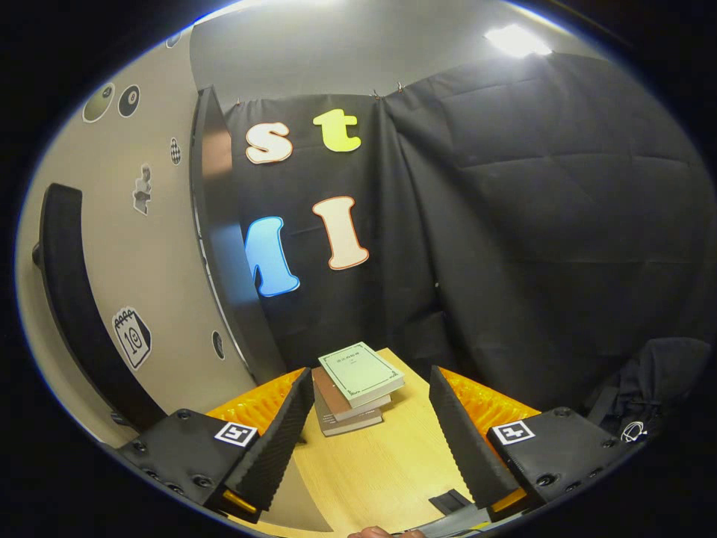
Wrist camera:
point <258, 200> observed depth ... 832 millimetres.
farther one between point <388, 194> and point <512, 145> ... Point <388, 194>.
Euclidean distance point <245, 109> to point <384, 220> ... 878 millimetres.
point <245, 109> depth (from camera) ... 753 millimetres.
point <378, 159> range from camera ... 945 millimetres.
